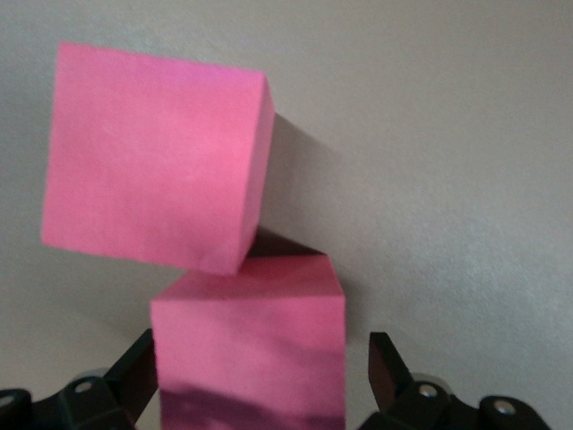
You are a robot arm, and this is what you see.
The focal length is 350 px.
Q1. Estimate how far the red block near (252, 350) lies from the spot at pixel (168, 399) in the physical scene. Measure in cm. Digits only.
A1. 3.1

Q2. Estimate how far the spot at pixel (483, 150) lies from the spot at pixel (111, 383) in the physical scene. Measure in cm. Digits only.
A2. 17.6

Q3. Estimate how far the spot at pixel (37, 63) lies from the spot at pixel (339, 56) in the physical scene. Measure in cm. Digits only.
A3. 13.7

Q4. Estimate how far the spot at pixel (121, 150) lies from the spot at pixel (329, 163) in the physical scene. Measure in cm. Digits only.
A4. 9.0

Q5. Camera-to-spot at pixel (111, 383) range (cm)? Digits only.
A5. 11.3

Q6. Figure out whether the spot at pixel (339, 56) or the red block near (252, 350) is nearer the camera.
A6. red block near (252, 350)

